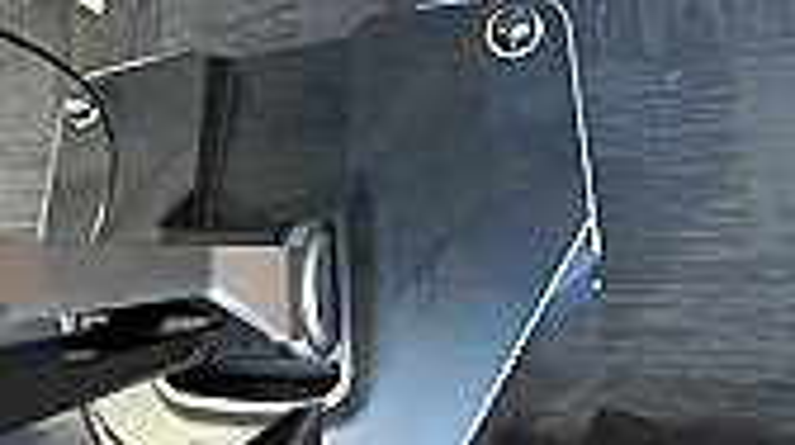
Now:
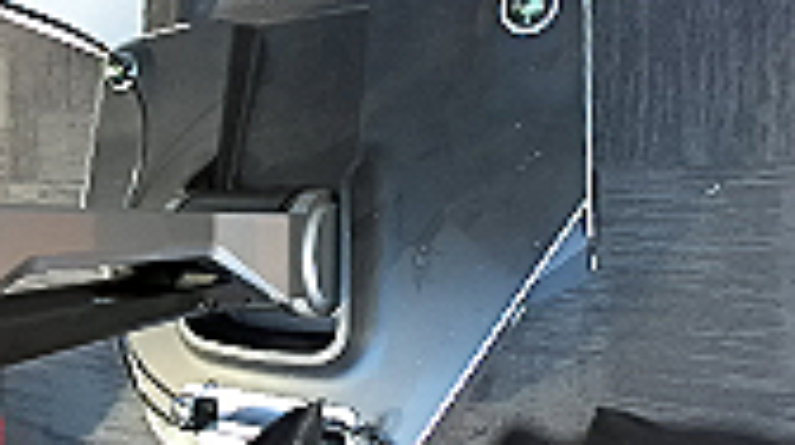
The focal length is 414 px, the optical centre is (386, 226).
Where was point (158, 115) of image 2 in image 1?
[126, 152]
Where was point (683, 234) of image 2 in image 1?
[664, 248]
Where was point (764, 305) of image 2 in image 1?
[747, 312]
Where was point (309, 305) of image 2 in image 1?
[310, 344]
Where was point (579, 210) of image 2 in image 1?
[584, 229]
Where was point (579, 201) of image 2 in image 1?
[584, 219]
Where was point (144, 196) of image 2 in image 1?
[111, 236]
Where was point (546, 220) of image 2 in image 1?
[552, 239]
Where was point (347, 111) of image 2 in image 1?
[333, 140]
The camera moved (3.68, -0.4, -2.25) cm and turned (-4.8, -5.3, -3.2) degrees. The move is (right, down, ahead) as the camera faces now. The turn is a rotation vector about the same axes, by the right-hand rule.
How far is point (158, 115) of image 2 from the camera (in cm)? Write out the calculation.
Same point in image 1: (126, 152)
Lens distortion: small
With the camera's turn undone = (126, 152) rotated by (4.8, 5.3, 3.2) degrees = (177, 107)
Disparity in x = 177 - 158 = 19 px
Pixels from centre = 177 - 386 = -209 px
Depth = (focal length * move right - pixels from centre * move ahead) / disparity = (414 * 3.68 - (-209) * (-2.25)) / 19 = (1523.52 - 470.25) / 19 = 1053.27 / 19 = 55.4 cm
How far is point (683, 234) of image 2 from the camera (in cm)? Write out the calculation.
Same point in image 1: (664, 248)
Lens distortion: small
With the camera's turn undone = (664, 248) rotated by (4.8, 5.3, 3.2) degrees = (722, 231)
Disparity in x = 722 - 683 = 39 px
Pixels from centre = 722 - 386 = 336 px
Depth = (focal length * move right - pixels from centre * move ahead) / disparity = (414 * 3.68 - 336 * (-2.25)) / 39 = (1523.52 - (-756)) / 39 = 2279.52 / 39 = 58.4 cm
